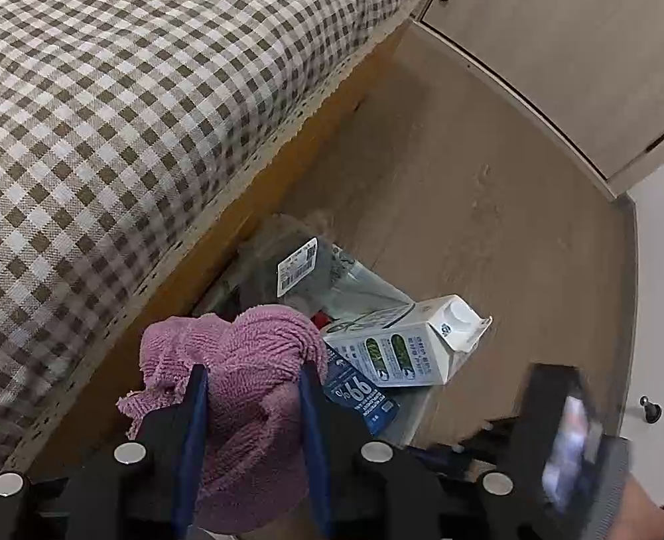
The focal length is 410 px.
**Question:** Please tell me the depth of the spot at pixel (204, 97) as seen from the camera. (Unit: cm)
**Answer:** Roughly 16.4 cm from the viewpoint.

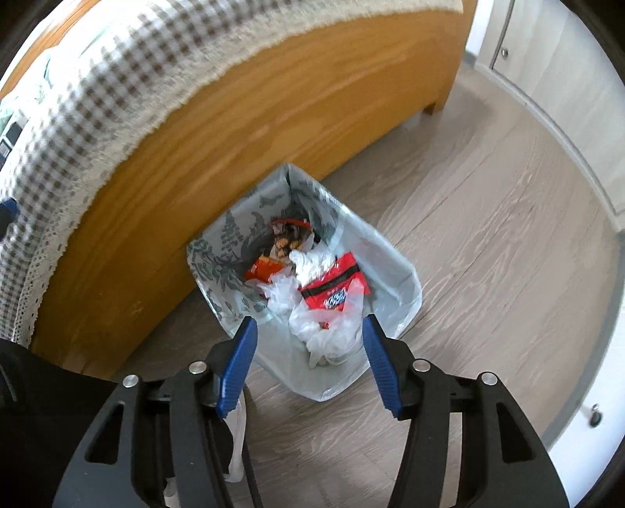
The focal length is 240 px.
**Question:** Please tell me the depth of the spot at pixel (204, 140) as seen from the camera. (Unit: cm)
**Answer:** Roughly 20.1 cm from the viewpoint.

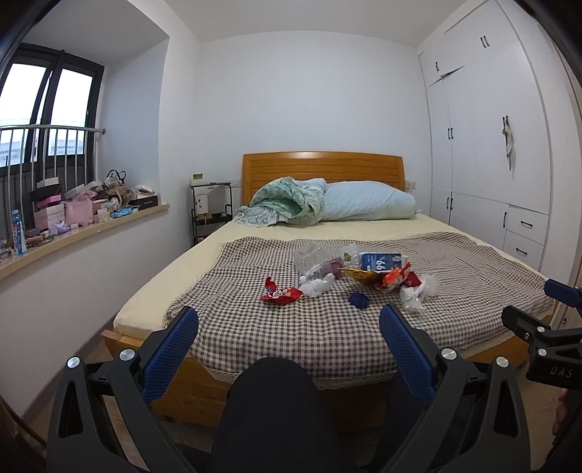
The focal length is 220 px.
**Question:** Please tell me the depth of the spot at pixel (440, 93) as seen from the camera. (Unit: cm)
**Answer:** Roughly 157.2 cm from the viewpoint.

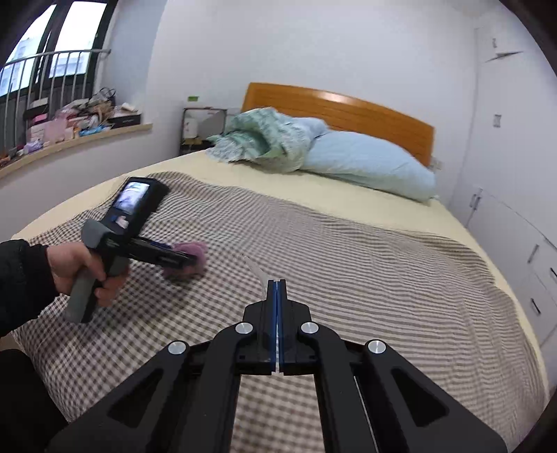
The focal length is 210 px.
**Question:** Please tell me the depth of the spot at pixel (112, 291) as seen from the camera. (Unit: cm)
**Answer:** Roughly 19.4 cm from the viewpoint.

